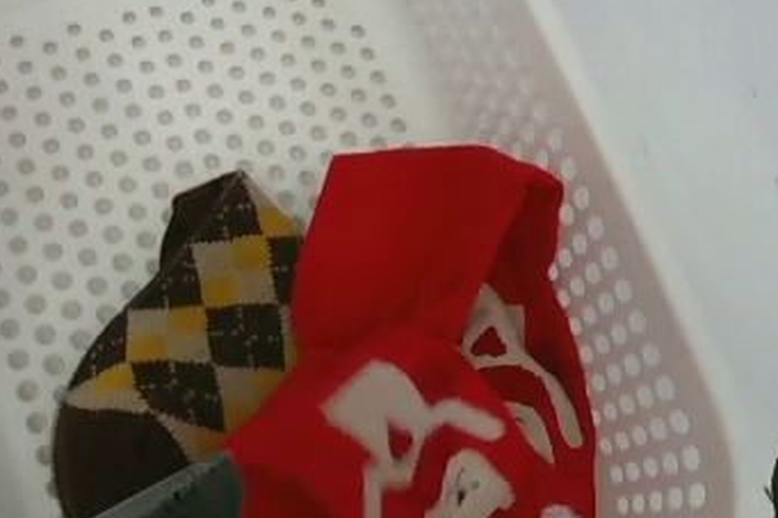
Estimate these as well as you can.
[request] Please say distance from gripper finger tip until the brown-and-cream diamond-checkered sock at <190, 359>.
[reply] 18.1 cm
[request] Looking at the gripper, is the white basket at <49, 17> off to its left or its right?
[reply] Left
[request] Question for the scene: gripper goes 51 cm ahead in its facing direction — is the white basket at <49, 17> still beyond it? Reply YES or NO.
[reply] NO
